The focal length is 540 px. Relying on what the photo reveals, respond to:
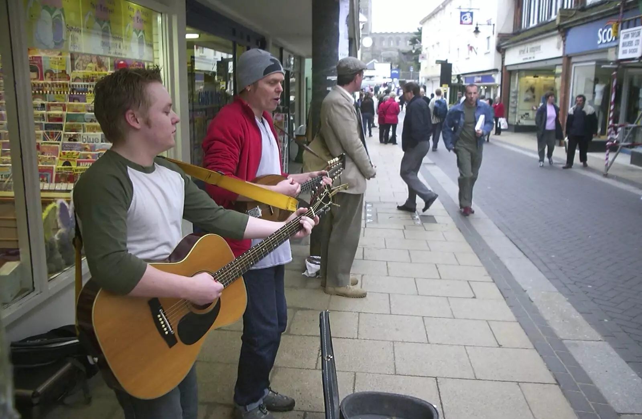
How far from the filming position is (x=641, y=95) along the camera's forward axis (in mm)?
16516

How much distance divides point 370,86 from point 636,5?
31.0 meters

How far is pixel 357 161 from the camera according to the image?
176 inches

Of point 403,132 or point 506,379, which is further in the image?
point 403,132

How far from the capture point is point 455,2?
42594 millimetres

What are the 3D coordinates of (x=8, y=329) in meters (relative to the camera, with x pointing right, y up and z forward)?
(-1.71, -0.66, 2.93)

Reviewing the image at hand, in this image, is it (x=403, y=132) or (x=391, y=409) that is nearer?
(x=391, y=409)

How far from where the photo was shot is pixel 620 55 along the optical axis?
46.6ft

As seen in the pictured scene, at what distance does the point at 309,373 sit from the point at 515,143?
1957cm

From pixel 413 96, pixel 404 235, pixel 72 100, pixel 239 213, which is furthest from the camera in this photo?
pixel 413 96

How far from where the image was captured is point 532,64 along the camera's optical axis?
24578mm

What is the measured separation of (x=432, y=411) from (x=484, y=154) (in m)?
16.0

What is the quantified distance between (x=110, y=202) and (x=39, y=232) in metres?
1.86

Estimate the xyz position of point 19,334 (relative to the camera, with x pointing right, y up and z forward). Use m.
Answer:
(-1.70, -0.71, 3.01)

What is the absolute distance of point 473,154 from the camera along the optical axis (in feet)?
26.6

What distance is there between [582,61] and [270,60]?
1964 centimetres

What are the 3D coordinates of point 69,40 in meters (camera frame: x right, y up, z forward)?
(-1.76, 1.19, 3.75)

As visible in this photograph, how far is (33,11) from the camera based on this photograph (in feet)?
10.8

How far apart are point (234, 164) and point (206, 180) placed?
21 centimetres

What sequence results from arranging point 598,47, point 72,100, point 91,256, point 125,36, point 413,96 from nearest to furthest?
1. point 91,256
2. point 72,100
3. point 125,36
4. point 413,96
5. point 598,47

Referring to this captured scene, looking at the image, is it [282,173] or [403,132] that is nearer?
[282,173]

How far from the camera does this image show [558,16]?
1983 cm

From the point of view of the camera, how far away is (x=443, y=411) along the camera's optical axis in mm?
3086
